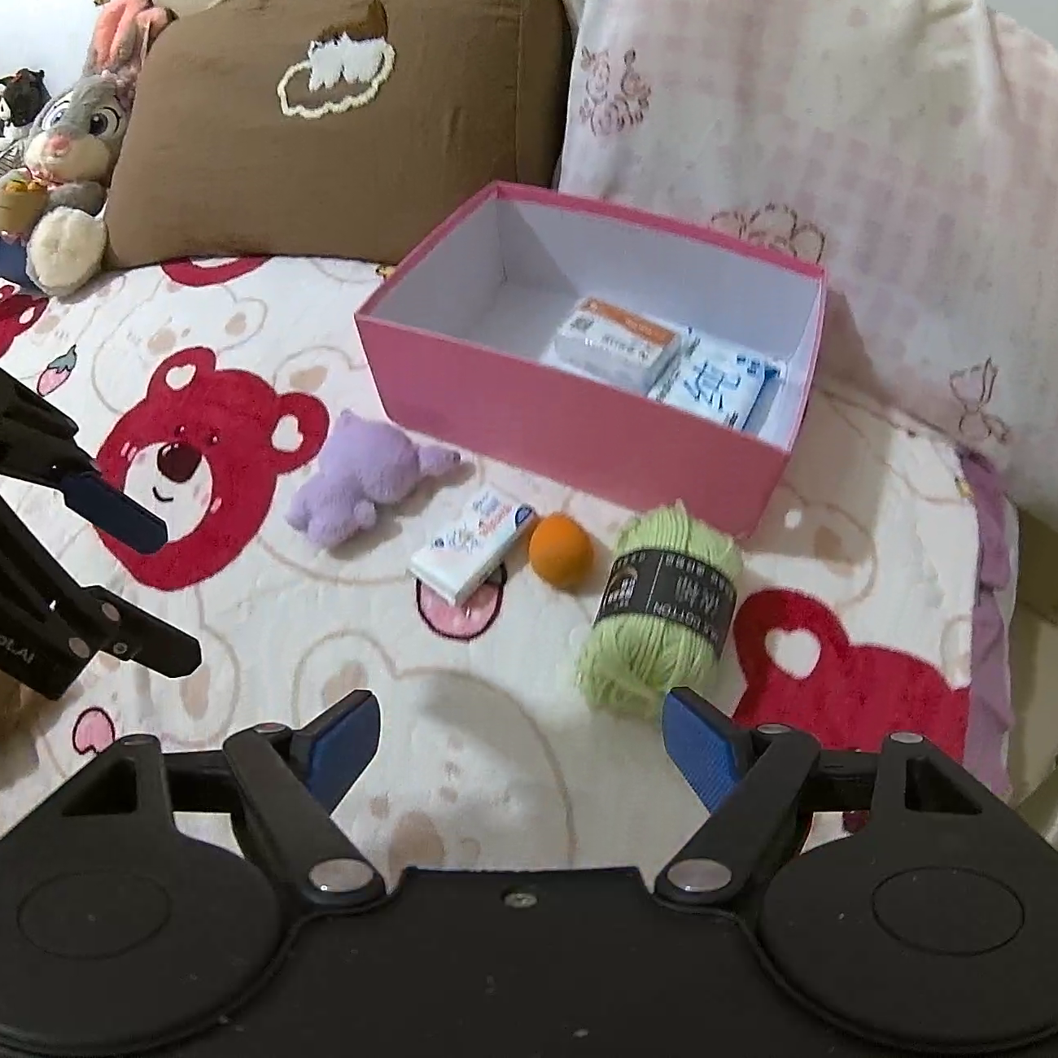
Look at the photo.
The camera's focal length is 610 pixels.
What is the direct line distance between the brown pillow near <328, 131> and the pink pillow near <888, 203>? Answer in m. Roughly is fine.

0.47 meters

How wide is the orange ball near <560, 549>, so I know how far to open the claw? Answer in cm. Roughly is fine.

5 centimeters

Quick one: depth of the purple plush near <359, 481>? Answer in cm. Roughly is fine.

42 centimeters

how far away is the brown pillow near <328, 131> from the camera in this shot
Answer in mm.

430 millimeters

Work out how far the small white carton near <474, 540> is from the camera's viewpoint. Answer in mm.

402 millimeters

